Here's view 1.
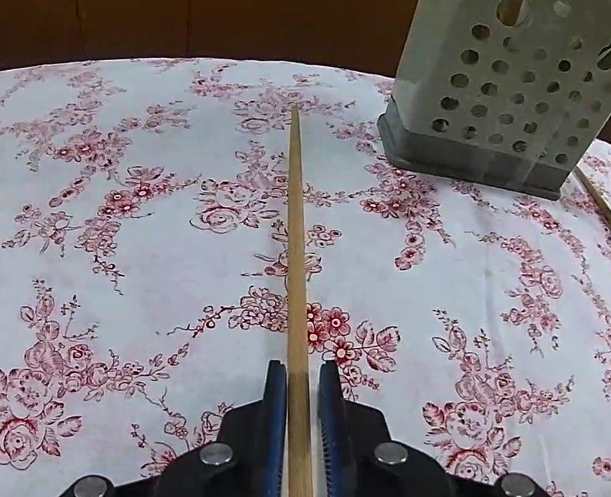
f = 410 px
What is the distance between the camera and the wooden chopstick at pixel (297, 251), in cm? 16.6
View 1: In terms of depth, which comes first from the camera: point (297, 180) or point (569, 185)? point (297, 180)
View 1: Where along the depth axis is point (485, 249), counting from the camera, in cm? 18.9
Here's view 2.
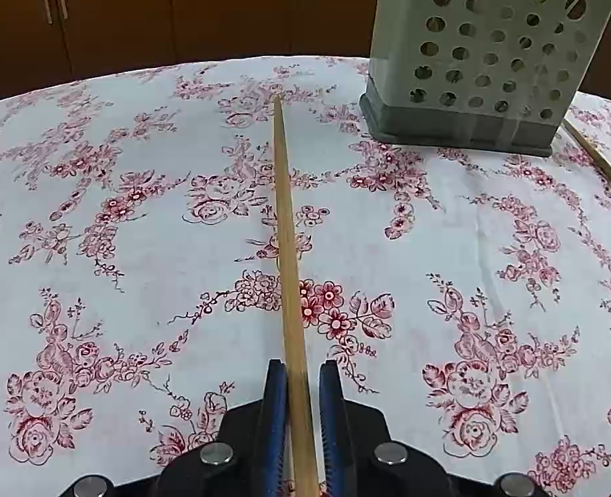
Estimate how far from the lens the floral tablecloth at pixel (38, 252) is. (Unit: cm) 15.8
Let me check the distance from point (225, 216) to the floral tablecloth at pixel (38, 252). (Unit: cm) 9.0
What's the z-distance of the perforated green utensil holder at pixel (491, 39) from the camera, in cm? 17.8
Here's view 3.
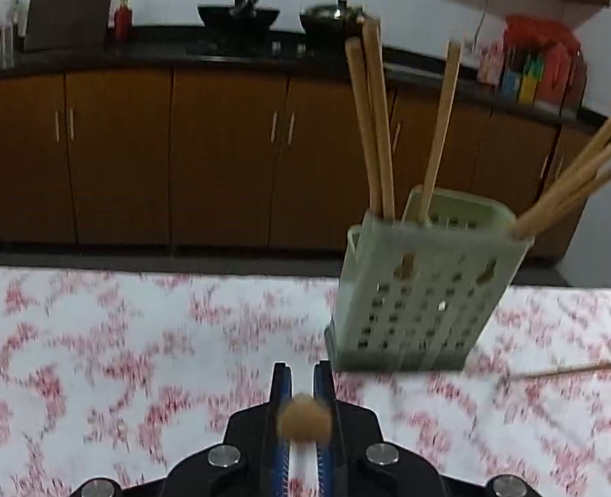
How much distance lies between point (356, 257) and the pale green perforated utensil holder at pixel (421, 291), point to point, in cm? 5.4
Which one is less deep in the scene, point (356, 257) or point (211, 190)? point (356, 257)
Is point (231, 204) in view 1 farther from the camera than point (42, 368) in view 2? yes
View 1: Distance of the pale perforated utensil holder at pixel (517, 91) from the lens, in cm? 18.5
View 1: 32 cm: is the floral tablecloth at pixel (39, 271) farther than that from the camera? no
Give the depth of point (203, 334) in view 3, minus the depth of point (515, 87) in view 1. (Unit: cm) 15.3
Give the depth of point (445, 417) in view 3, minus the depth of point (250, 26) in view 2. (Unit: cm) -86.9
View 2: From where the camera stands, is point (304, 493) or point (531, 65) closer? point (304, 493)
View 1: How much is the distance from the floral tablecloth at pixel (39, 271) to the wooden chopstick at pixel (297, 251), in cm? 10.7
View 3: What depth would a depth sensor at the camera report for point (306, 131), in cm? 136.3
